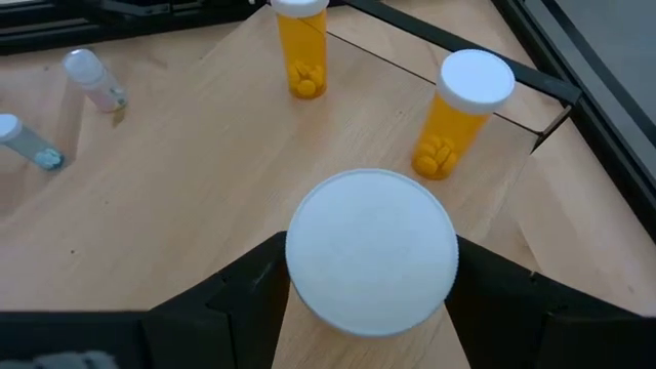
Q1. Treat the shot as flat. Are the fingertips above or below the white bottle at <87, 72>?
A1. Below

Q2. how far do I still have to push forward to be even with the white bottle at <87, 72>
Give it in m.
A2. 0.255 m

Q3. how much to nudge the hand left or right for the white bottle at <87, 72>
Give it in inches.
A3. Left by 10.1 in

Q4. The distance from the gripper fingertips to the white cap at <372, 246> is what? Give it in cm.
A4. 2.7 cm

